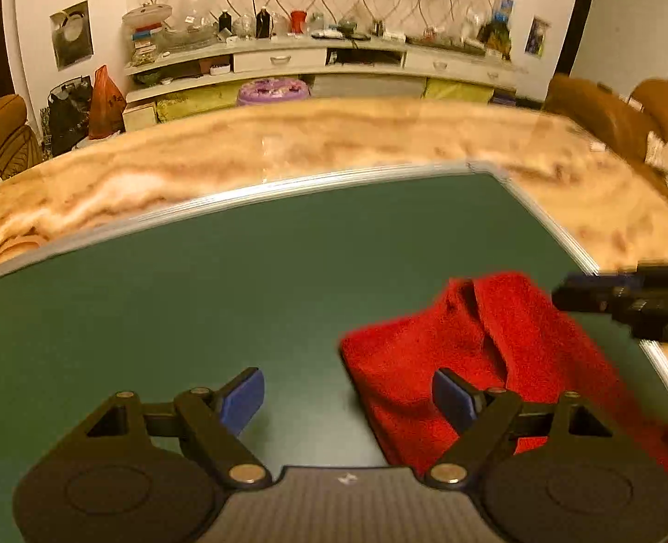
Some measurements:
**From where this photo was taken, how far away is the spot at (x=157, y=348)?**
approximately 7.8 in

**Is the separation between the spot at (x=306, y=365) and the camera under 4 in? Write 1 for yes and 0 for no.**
0

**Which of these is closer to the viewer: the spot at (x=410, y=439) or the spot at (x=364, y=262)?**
the spot at (x=410, y=439)

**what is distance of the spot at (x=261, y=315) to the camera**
approximately 8.7 in

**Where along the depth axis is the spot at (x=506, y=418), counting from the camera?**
approximately 3.0 in

